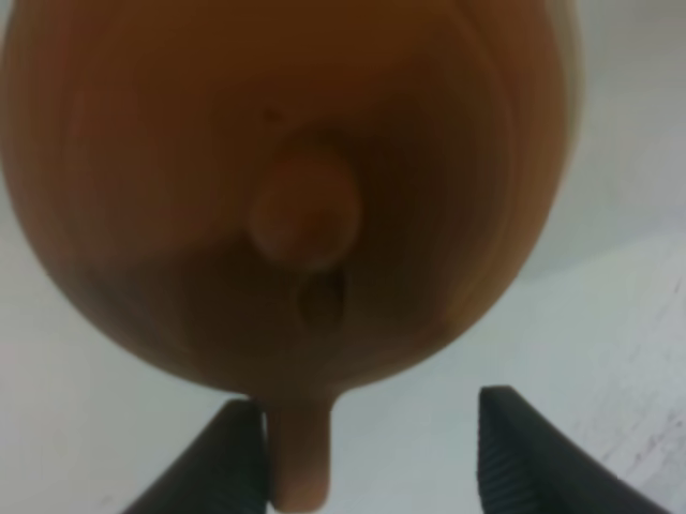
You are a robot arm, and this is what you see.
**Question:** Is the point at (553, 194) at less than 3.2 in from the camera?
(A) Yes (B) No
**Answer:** B

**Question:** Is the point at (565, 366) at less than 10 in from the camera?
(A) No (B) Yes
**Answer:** B

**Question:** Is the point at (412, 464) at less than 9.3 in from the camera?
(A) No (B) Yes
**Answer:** B

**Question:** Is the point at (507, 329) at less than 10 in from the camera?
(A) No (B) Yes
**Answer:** B

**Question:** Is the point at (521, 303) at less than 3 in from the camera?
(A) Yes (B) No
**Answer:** B

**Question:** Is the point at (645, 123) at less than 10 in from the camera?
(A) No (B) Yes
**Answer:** B

